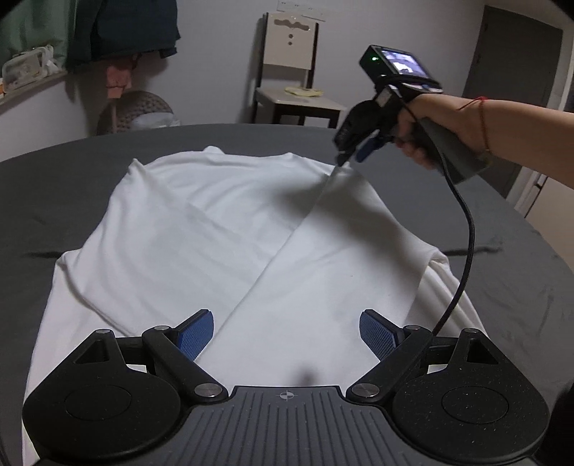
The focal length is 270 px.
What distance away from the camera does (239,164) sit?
412mm

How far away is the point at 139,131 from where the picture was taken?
0.485 m

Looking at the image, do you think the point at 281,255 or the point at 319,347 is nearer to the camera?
the point at 319,347

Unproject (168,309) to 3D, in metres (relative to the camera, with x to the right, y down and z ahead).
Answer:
(-0.103, 0.052, 0.211)

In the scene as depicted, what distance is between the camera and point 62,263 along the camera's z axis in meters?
0.213

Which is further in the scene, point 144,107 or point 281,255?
point 144,107

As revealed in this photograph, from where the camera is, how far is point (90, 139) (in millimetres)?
437

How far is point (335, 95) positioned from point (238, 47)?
0.762 meters

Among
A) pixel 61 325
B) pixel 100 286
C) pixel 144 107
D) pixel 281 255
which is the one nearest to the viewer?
pixel 61 325

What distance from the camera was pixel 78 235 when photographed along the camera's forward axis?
247mm

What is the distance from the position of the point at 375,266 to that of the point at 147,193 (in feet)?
0.976

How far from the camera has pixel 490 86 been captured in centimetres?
164.8

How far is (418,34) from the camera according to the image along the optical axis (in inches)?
57.03

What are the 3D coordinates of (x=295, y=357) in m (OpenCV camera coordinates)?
(0.005, 0.086, 0.203)

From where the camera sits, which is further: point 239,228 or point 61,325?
point 239,228

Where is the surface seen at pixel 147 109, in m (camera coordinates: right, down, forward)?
(-0.824, -0.806, 1.267)

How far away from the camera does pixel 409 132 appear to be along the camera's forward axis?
261 mm

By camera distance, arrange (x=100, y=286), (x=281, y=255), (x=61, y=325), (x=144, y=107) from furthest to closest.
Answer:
(x=144, y=107)
(x=281, y=255)
(x=100, y=286)
(x=61, y=325)

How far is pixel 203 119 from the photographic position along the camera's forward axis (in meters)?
1.515

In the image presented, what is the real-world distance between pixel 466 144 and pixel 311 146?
1.215 feet

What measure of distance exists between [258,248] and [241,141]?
308 millimetres

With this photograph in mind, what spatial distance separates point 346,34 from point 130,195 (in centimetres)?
182.9

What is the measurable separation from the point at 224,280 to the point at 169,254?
0.065 m
